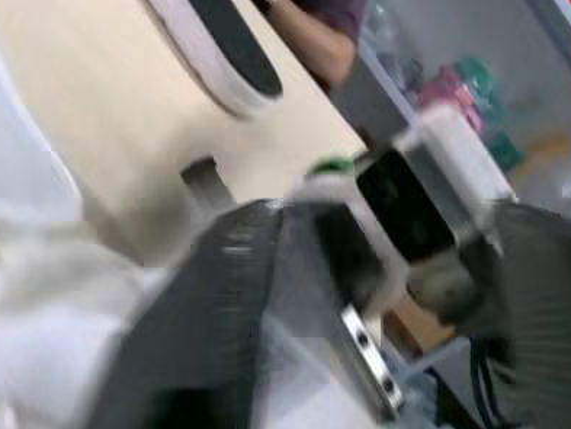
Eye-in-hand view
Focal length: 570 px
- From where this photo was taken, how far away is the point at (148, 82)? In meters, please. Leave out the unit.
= 0.330
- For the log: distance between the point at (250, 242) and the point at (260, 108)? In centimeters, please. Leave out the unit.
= 32.9
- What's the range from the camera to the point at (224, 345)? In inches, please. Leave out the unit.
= 2.6
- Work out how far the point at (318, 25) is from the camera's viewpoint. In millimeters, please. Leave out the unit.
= 1020
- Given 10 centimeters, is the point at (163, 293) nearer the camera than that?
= yes
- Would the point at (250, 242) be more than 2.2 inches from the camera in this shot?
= yes
